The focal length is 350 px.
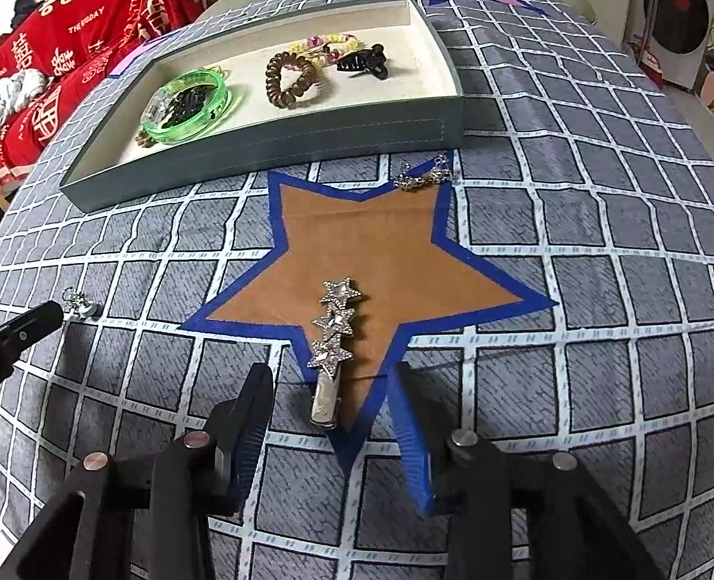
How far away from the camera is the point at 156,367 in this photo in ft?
0.478

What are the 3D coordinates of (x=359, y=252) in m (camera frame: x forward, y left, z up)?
(0.157, -0.001, 0.017)

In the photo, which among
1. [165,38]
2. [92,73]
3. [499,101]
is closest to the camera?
[499,101]

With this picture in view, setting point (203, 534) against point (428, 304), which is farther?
point (428, 304)

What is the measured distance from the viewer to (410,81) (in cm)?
21.5

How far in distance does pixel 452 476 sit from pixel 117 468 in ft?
0.251

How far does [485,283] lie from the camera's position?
141 millimetres

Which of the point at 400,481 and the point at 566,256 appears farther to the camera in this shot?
the point at 566,256

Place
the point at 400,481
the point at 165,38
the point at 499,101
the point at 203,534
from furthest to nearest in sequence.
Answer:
the point at 165,38
the point at 499,101
the point at 400,481
the point at 203,534

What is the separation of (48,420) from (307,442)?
0.558 feet

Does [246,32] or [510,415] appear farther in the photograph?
[246,32]

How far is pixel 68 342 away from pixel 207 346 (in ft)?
0.370

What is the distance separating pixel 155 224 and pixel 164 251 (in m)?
0.023

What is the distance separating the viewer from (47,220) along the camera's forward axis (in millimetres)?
231

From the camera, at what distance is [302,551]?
0.103m

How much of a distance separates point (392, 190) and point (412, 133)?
35mm

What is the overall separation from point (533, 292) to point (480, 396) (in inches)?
1.97

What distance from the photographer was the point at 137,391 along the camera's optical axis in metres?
0.141

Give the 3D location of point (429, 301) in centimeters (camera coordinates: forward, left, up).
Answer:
(14.2, -3.0, -0.5)

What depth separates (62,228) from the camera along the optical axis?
8.57 inches

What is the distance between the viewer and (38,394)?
148 millimetres

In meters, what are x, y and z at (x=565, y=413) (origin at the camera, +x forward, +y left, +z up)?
(0.111, -0.081, -0.047)

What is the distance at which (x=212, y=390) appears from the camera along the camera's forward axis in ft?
0.451
